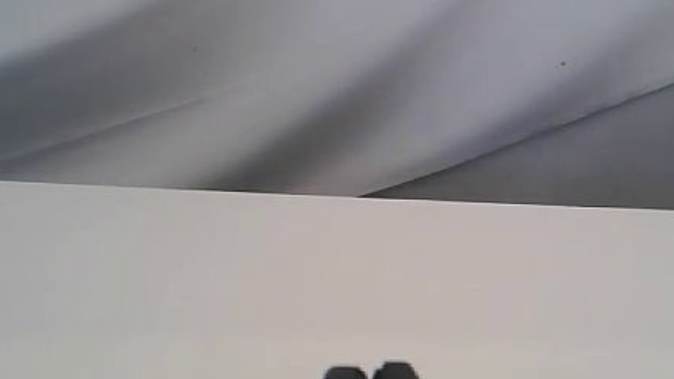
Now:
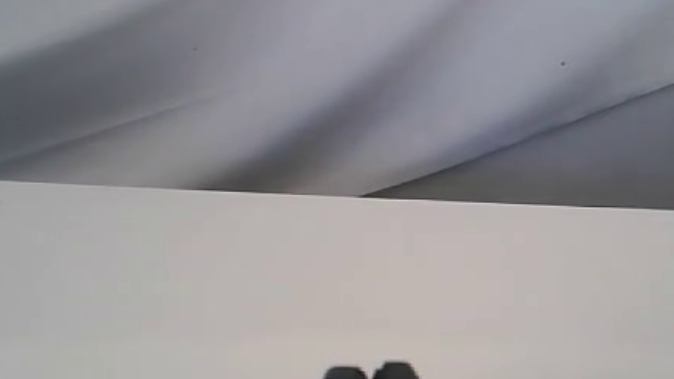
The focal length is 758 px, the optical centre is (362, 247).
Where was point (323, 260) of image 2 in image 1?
[325, 260]
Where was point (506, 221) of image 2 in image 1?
[508, 221]
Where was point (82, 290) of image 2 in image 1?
[83, 289]
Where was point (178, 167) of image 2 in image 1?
[178, 167]
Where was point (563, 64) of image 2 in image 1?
[564, 63]
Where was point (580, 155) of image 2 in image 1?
[581, 155]
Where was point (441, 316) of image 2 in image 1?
[443, 315]
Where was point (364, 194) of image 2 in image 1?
[365, 194]
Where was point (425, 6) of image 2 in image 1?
[426, 6]
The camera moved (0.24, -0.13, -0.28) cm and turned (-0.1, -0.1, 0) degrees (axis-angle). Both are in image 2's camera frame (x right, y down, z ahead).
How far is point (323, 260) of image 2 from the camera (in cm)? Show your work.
Match in image 1: (325, 260)
Lens distortion: small
Corrected for the turn = (325, 260) rotated by (0.1, 0.1, 0) degrees = (326, 259)
Shift in x = 326 - 323 = 3 px, too small to triangulate
Estimated depth ≈ 60.2 cm
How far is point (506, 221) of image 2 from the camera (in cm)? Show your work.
Match in image 1: (508, 221)
Lens distortion: small
Corrected for the turn = (508, 221) rotated by (0.1, 0.1, 0) degrees = (509, 220)
Shift in x = 509 - 506 = 3 px, too small to triangulate
Estimated depth ≈ 67.1 cm
